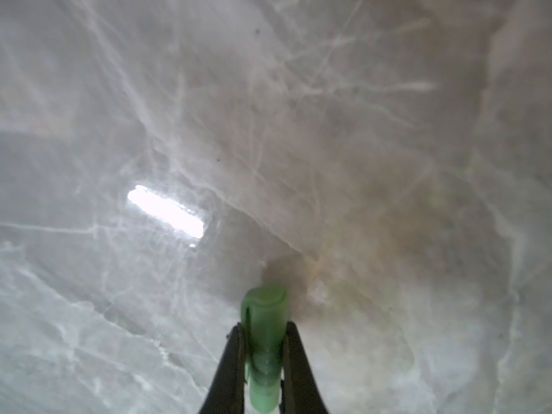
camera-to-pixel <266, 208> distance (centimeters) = 8.5
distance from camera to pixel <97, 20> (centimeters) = 6.2
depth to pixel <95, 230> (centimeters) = 8.4
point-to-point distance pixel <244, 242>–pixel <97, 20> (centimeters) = 7.8
